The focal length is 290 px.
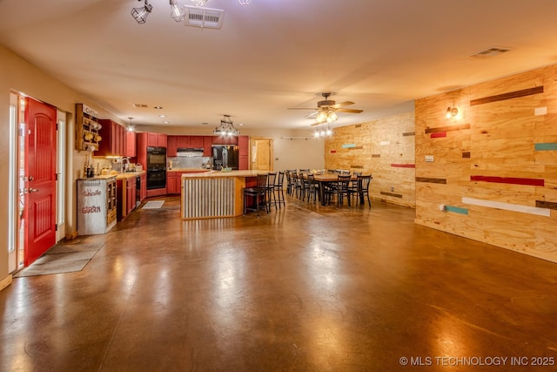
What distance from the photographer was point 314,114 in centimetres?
729

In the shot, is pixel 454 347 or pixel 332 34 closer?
pixel 454 347

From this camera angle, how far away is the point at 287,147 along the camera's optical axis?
11516 mm

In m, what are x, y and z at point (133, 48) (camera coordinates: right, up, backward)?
(-1.55, 1.47, -3.10)

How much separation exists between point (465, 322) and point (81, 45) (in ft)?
14.6

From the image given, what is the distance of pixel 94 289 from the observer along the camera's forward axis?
288cm

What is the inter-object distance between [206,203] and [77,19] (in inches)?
169

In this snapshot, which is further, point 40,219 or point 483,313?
point 40,219

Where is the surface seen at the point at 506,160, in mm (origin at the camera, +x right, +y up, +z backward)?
(3307, 365, -4195)

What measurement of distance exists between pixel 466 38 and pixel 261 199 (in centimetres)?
563

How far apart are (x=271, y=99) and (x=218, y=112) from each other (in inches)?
81.6

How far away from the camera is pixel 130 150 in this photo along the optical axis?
8.65 metres

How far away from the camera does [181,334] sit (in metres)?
2.14

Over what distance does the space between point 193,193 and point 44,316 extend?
400 centimetres

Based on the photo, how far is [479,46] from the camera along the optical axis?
309 cm

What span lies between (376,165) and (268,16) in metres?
7.29

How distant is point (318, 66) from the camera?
145 inches

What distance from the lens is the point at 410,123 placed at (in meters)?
7.67

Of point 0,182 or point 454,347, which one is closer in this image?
point 454,347

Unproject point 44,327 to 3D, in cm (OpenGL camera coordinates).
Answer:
(-180, -108, -223)

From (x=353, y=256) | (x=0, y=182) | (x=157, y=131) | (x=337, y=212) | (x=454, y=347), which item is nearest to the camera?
(x=454, y=347)

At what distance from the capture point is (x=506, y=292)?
284cm

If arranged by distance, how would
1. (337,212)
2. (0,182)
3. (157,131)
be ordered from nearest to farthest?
(0,182) < (337,212) < (157,131)
